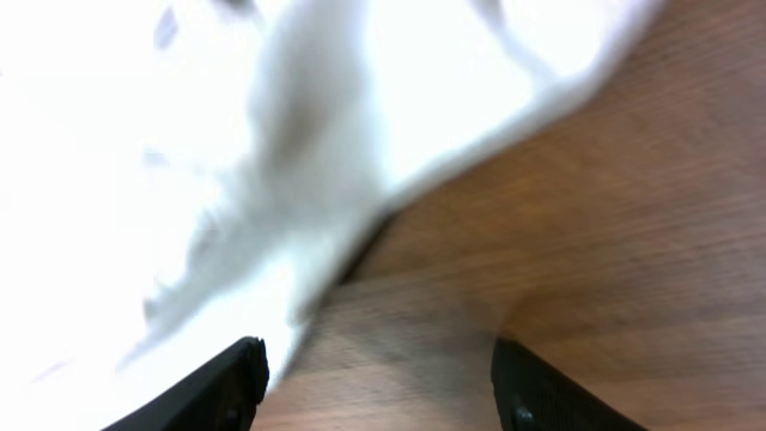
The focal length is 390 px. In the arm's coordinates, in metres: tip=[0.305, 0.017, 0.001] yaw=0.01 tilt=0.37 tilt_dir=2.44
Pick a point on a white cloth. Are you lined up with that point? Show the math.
White cloth: at (211, 157)
Spot straight below the gripper: (394, 328)
Gap right in the picture: about -0.059 m
Gap up in the picture: about 0.047 m
Picture right, in the arm's axes = (cos(yaw), sin(yaw)) = (cos(0.01), sin(0.01)) = (1.000, 0.010)
Picture up, in the arm's axes = (-sin(yaw), cos(yaw)) = (-0.010, 1.000)
Move = gap right * picture right + gap up * picture up = -0.059 * (1.000, 0.010) + 0.047 * (-0.010, 1.000) = (-0.059, 0.046) m
Target = tip + move = (0.305, 0.017) + (-0.059, 0.046) = (0.246, 0.063) m
Distance to move = sqrt((-0.059)^2 + 0.046^2) = 0.075 m
Lined up (within 0.02 m)? 0.075 >= 0.02, so no
